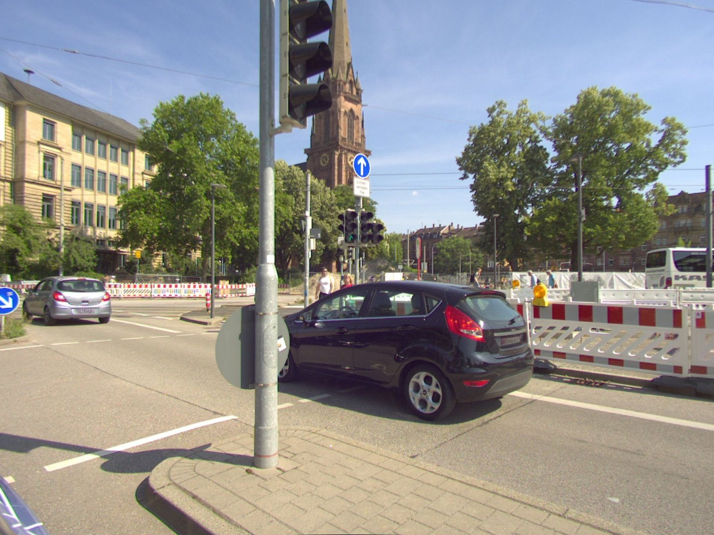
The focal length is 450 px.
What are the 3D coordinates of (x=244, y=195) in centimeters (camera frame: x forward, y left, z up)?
(5342, 1352, 840)

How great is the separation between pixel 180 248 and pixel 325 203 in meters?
19.0

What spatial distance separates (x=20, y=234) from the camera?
133 feet

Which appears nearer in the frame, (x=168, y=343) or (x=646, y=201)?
(x=168, y=343)

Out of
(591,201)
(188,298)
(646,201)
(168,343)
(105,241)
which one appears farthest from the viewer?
(105,241)

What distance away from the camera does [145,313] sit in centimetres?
1931

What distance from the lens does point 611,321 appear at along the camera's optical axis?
6625mm

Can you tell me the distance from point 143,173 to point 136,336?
58296mm

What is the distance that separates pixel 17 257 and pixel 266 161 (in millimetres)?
47459

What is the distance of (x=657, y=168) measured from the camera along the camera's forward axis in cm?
4403

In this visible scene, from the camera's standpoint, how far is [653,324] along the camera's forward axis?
6.27 meters

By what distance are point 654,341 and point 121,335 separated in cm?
1363

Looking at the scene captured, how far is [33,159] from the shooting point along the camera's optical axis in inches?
1868

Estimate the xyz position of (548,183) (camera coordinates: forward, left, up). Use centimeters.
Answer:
(5074, -2171, 931)

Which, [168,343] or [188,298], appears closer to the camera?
[168,343]

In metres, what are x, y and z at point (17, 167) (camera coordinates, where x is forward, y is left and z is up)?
(47.12, 36.39, 10.37)

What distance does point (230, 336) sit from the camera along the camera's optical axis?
1159 cm

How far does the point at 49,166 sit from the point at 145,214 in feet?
50.6

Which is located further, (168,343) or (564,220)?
(564,220)

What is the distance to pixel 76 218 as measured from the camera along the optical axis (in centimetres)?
5628

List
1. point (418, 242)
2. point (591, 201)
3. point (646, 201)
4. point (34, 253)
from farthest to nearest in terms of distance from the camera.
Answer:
point (646, 201), point (591, 201), point (34, 253), point (418, 242)

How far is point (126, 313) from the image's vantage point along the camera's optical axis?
19532 mm

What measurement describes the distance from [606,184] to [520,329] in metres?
47.6
